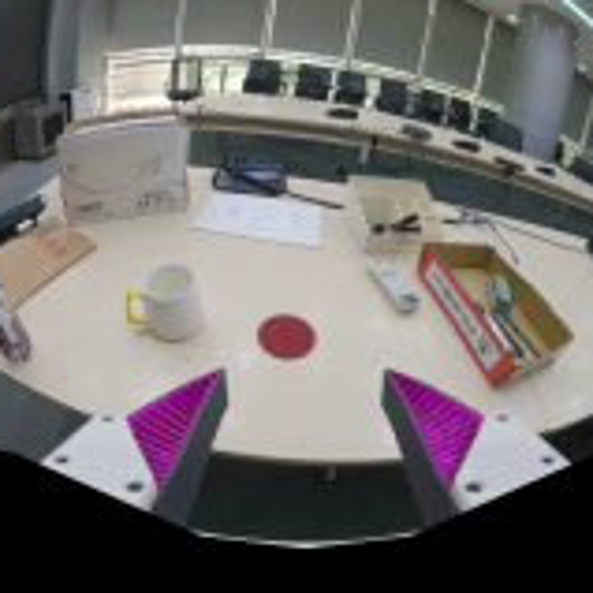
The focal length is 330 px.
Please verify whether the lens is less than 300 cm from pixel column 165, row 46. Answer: no
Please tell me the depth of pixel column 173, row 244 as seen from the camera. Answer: 66 cm
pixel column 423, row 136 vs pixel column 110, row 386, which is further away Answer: pixel column 423, row 136
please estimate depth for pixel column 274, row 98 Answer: 236 cm
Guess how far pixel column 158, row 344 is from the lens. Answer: 46 cm
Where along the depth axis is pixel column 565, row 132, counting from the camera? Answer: 440 cm
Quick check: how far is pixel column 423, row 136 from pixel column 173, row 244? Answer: 186 cm
